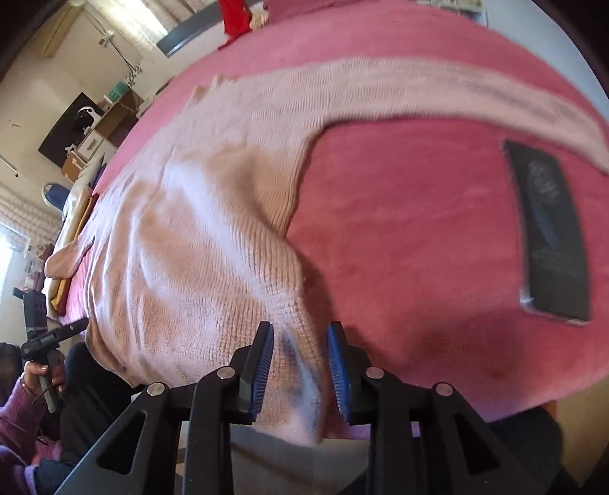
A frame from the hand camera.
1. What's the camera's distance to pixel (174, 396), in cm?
approx. 6.6 cm
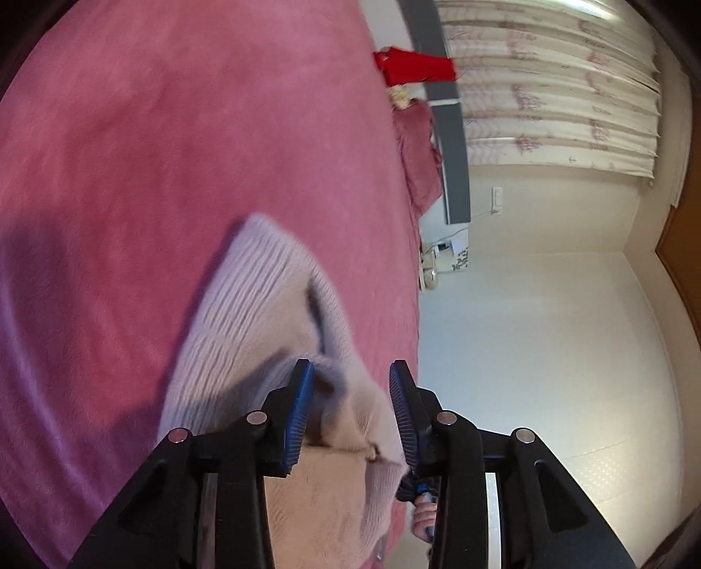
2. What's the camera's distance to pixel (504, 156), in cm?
approx. 149.8 cm
